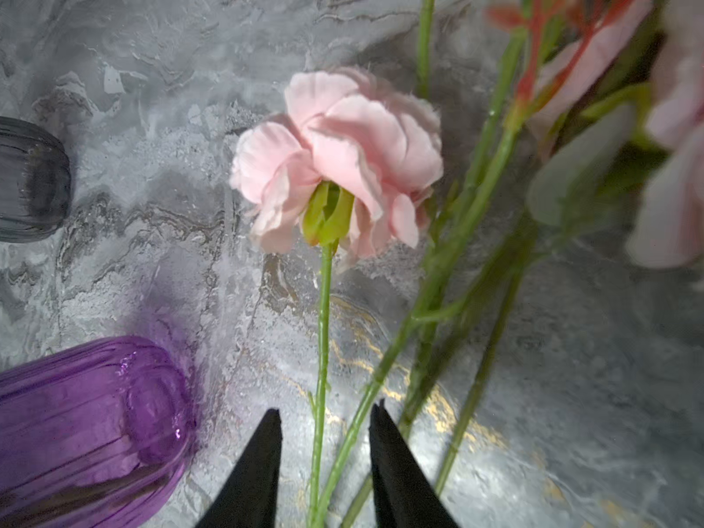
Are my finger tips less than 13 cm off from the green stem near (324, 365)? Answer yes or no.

yes

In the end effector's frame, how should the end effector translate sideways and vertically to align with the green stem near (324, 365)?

left 0.3 cm; down 2.3 cm

